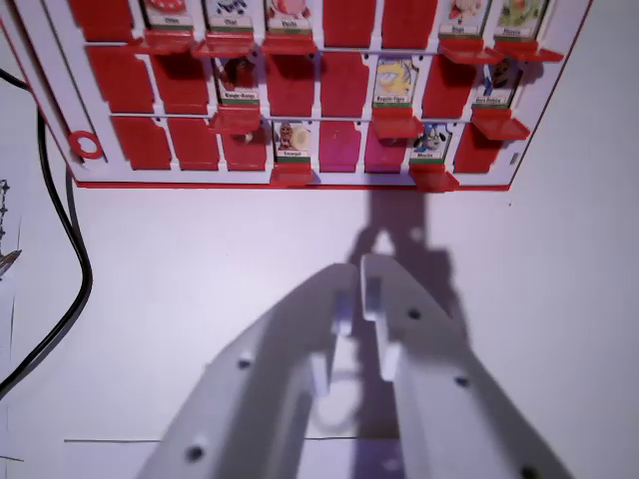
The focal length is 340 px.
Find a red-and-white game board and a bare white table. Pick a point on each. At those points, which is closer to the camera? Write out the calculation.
Red-and-white game board: at (301, 90), depth ≈ 21.1 cm
Bare white table: at (200, 259), depth ≈ 25.0 cm
Depths: 21.1 < 25.0
Closer: red-and-white game board
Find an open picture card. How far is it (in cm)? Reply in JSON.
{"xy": [291, 142], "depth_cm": 23.5}
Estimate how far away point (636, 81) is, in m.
0.286
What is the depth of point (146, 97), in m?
0.207
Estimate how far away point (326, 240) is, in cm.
25.6
